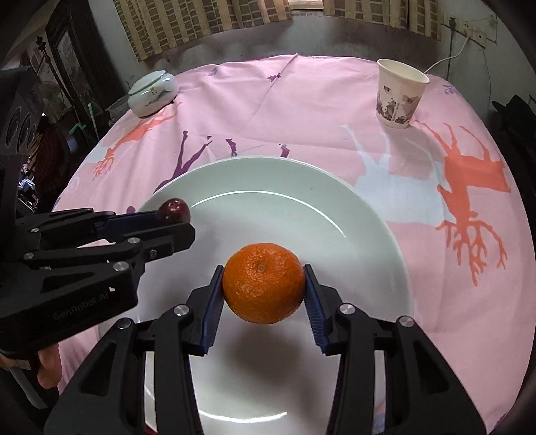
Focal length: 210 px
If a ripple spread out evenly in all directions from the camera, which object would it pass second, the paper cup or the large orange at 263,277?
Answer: the paper cup
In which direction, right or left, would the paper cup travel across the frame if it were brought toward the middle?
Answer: left
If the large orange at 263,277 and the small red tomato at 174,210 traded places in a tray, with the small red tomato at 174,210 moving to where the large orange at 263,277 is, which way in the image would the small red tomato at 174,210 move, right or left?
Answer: right
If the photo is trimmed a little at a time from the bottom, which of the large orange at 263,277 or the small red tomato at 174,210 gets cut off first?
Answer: the large orange
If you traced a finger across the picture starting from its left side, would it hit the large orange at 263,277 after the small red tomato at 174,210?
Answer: yes
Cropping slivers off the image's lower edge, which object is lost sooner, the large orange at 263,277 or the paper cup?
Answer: the large orange
